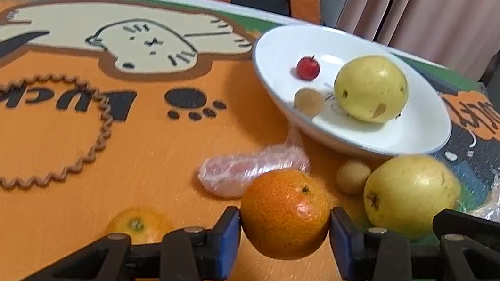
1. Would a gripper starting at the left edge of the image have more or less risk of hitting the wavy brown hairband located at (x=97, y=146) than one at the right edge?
more
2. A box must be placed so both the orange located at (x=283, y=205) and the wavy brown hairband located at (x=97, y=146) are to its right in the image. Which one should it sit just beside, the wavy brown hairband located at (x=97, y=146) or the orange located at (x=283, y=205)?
the wavy brown hairband
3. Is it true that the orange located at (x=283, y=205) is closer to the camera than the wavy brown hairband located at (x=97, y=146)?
yes
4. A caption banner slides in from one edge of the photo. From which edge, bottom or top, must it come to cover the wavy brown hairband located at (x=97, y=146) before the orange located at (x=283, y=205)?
top
